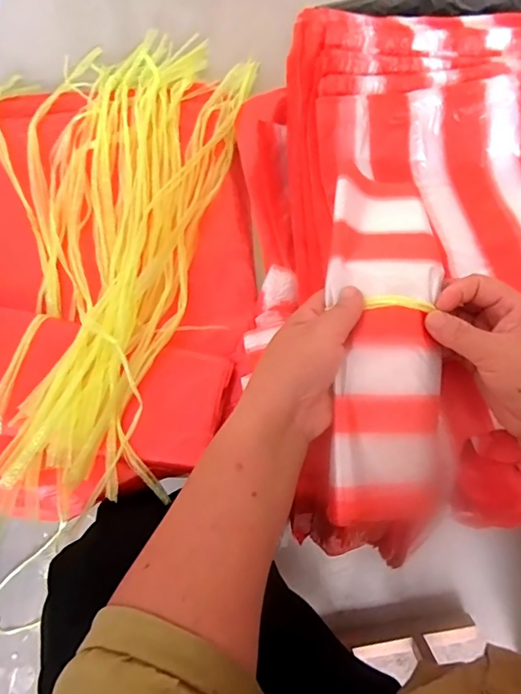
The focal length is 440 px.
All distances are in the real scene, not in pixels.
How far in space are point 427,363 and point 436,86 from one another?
10.85 inches

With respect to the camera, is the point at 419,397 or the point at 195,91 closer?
the point at 419,397

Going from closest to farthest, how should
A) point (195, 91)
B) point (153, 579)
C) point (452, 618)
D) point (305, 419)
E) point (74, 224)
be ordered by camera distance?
point (153, 579)
point (305, 419)
point (74, 224)
point (195, 91)
point (452, 618)

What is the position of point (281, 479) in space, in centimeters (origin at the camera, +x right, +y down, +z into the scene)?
(1.4, 8.8, 29.3)

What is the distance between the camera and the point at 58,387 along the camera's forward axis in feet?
1.27

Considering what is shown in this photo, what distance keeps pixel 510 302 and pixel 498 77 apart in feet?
0.80

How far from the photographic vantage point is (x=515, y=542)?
0.79 m

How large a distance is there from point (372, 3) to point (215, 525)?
2.210 ft

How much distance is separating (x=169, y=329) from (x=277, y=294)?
0.362 feet

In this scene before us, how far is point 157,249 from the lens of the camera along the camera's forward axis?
0.46 metres

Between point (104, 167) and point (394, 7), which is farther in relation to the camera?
point (394, 7)

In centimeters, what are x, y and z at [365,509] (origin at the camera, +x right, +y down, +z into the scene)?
(7.6, 11.8, 32.2)

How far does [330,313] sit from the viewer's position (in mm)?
320

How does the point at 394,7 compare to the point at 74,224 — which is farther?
the point at 394,7

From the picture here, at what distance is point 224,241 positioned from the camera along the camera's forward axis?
1.617ft

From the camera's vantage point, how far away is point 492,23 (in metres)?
0.46

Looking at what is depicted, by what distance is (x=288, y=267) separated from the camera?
450mm

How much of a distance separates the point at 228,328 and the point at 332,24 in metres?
0.30

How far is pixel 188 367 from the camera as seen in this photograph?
1.385 feet

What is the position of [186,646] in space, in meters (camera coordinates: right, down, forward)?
(-0.040, 0.162, 0.240)

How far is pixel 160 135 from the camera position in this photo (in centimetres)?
48.9

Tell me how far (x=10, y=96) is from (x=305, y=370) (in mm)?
506

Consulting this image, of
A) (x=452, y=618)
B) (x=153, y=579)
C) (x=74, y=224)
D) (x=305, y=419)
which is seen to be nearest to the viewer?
(x=153, y=579)
